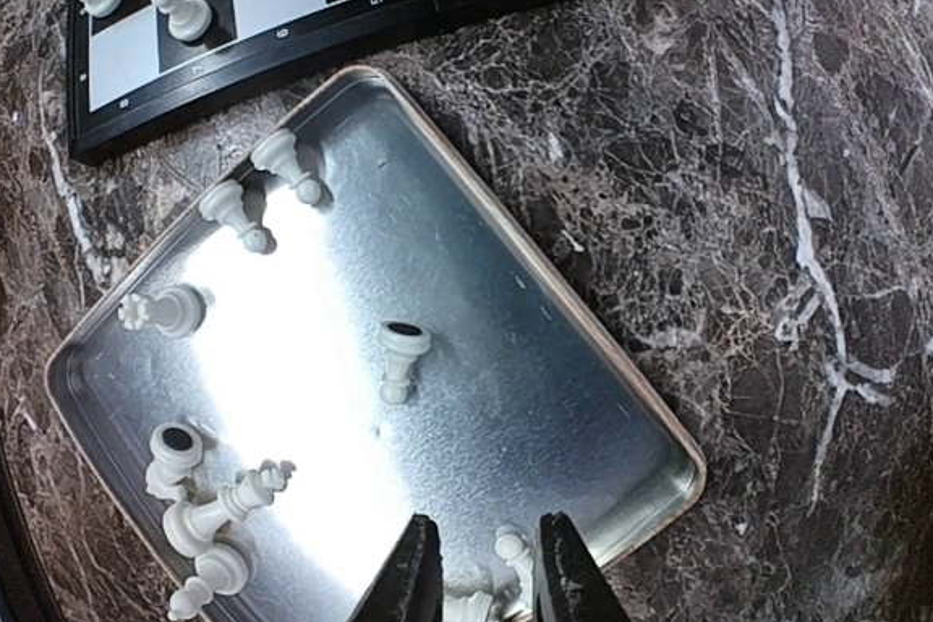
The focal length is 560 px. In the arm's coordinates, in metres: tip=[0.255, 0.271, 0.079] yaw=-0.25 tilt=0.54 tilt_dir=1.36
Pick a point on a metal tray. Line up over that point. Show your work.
Metal tray: pixel (530, 418)
Where the gripper would land: (494, 451)
Offset right in the picture: about 0.011 m
Offset up in the picture: about 0.010 m
Picture right, in the arm's axes = (cos(yaw), sin(yaw)) = (cos(-0.25), sin(-0.25)) = (0.969, -0.247)
Picture up, in the arm's axes = (-sin(yaw), cos(yaw)) = (0.247, 0.969)
Move = offset right * picture right + offset up * picture up = 0.011 * (0.969, -0.247) + 0.010 * (0.247, 0.969) = (0.013, 0.007) m
New position = tip + move = (0.255, 0.271) + (0.013, 0.007) = (0.268, 0.278) m
Distance to move = sqrt(0.013^2 + 0.007^2) = 0.015 m
Already lined up (within 0.02 m)? 0.015 < 0.02, so yes
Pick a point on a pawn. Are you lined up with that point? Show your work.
Pawn: pixel (188, 13)
Where the gripper would land: (494, 451)
Offset right in the picture: about -0.098 m
Offset up in the picture: about 0.137 m
Picture right, in the arm's axes = (cos(yaw), sin(yaw)) = (cos(-0.25), sin(-0.25)) = (0.969, -0.247)
Picture up, in the arm's axes = (-sin(yaw), cos(yaw)) = (0.247, 0.969)
Move = offset right * picture right + offset up * picture up = -0.098 * (0.969, -0.247) + 0.137 * (0.247, 0.969) = (-0.061, 0.157) m
New position = tip + move = (0.255, 0.271) + (-0.061, 0.157) = (0.194, 0.428) m
Distance to move = sqrt((-0.061)^2 + 0.157^2) = 0.168 m
Lined up (within 0.02 m)? 0.168 >= 0.02, so no
